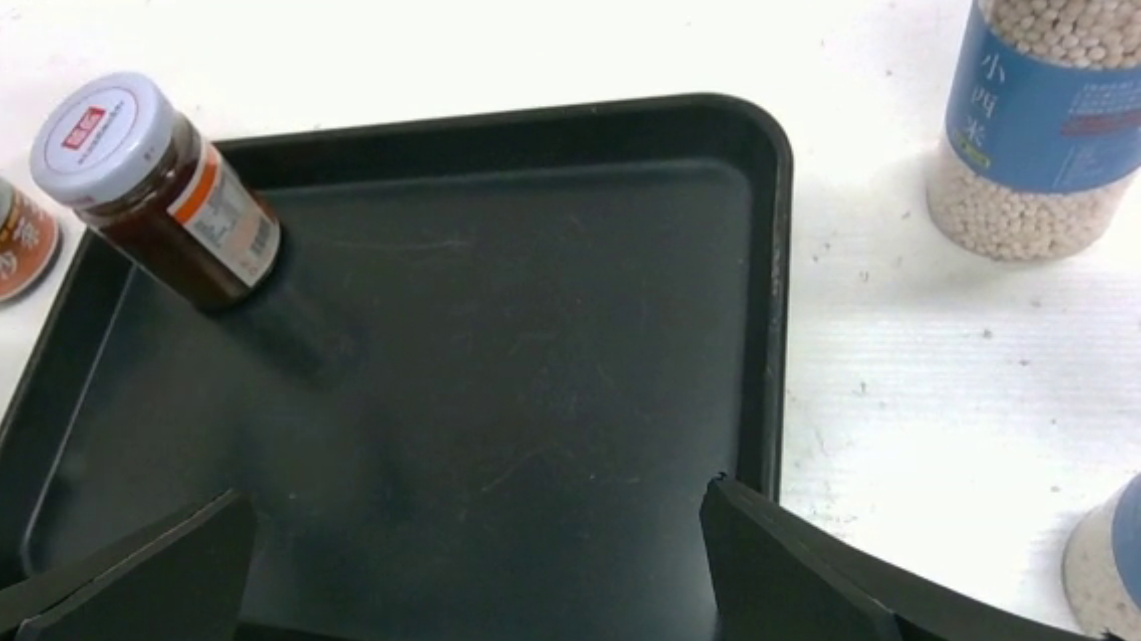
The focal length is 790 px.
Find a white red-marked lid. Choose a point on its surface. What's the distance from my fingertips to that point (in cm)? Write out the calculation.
Where the fingertips would meet: at (475, 503), depth ≈ 14.9 cm
White red-marked lid: at (103, 141), depth ≈ 30.5 cm
Ahead = object depth - fingertip depth = 30.5 - 14.9 = 15.6 cm
Right of the fingertips ≈ -15.0 cm
Down from the fingertips ≈ -12.0 cm
Total distance = √(ahead² + right² + down²) = √(15.6² + (-15.0)² + (-12.0)²) = 24.7 cm
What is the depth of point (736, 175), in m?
0.321
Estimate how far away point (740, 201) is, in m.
0.316
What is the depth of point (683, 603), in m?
0.260
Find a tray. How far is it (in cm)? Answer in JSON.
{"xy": [553, 288], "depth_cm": 32.7}
